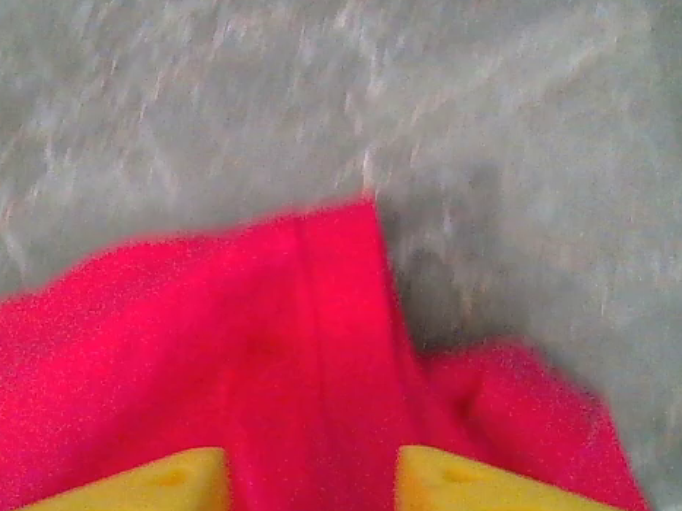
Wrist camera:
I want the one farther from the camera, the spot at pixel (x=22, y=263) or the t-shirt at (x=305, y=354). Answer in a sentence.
Comparing the t-shirt at (x=305, y=354) and the spot at pixel (x=22, y=263), the more distant object is the spot at pixel (x=22, y=263).
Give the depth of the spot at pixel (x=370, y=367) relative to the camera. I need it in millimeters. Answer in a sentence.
The camera sees the spot at pixel (x=370, y=367) at a depth of 169 mm.
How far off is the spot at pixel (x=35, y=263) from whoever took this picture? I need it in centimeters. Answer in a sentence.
The depth of the spot at pixel (x=35, y=263) is 20.7 cm.
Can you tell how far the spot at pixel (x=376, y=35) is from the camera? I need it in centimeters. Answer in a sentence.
The estimated depth of the spot at pixel (x=376, y=35) from the camera is 17.7 cm.
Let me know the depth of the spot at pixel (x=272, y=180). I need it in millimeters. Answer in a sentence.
The distance from the camera to the spot at pixel (x=272, y=180) is 187 mm.
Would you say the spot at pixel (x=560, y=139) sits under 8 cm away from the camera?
No.
